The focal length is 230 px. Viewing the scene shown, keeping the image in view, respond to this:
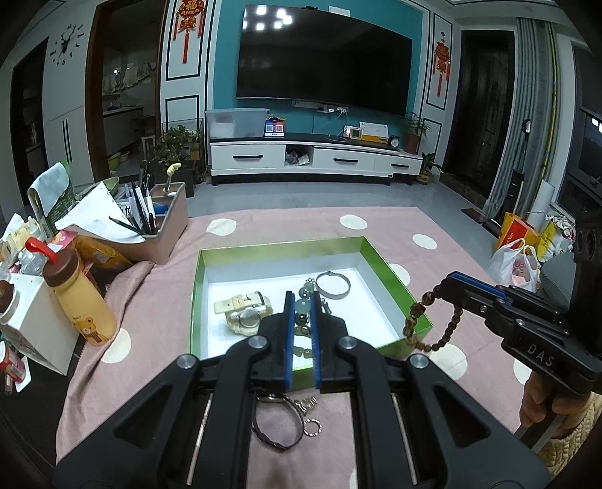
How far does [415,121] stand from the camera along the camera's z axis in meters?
2.05

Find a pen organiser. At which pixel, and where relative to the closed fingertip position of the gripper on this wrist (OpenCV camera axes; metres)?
(161, 235), offset (-0.255, -0.041, 0.239)

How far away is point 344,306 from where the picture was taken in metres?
0.35

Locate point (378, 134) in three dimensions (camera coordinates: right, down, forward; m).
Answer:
(0.792, -1.070, 2.106)

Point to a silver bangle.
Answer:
(333,284)

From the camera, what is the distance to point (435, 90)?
190.3 cm

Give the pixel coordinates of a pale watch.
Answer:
[245, 316]

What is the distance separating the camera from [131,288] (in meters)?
0.31

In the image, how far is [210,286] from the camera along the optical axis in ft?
1.18

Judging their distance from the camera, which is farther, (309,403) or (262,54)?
(262,54)

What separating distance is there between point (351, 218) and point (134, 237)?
0.51 meters

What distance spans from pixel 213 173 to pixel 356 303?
5.643 feet

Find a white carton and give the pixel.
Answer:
(34, 327)

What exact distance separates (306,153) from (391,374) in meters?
2.04

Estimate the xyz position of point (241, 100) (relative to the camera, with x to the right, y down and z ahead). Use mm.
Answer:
(-522, -1212, 1720)

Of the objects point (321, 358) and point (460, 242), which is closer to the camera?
point (321, 358)

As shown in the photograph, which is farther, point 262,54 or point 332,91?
point 332,91

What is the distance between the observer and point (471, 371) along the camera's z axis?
0.24 m

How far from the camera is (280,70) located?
5.237 feet

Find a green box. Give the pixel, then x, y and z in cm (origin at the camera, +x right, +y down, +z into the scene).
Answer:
(196, 301), at (-12.9, 7.7, 25.7)

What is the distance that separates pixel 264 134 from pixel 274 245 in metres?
1.62

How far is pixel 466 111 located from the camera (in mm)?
2044

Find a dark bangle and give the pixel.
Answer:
(278,425)
